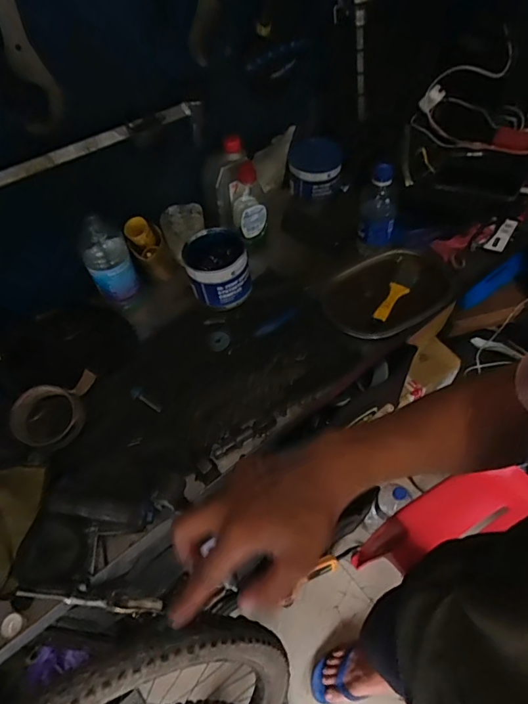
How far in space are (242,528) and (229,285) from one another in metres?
0.46

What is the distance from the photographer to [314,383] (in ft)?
2.23

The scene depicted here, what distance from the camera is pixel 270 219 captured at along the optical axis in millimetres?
853

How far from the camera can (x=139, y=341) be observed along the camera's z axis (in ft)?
2.46

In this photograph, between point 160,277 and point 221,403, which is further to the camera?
point 160,277

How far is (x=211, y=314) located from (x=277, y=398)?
19.8 cm

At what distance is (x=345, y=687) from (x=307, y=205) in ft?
3.67

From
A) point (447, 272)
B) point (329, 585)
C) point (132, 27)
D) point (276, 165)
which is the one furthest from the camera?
point (329, 585)

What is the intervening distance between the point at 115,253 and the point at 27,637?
525mm

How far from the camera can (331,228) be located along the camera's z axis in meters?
0.91

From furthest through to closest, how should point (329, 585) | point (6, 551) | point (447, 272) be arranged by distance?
point (329, 585) > point (447, 272) > point (6, 551)

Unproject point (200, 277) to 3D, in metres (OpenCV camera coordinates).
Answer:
(-0.099, -0.117, 0.725)

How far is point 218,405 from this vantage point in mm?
656

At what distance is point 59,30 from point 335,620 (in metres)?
1.39

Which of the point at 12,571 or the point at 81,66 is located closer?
the point at 12,571

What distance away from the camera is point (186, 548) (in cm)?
37.4

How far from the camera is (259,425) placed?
64.2 centimetres

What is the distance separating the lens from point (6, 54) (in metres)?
0.53

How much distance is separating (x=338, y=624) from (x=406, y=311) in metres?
0.93

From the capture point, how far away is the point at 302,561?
0.35 meters

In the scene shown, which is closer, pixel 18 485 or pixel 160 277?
pixel 18 485

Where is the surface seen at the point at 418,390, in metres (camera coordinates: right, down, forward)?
(0.376, 0.093, 1.125)

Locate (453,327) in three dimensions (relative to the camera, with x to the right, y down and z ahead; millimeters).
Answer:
(484, -63, 1182)
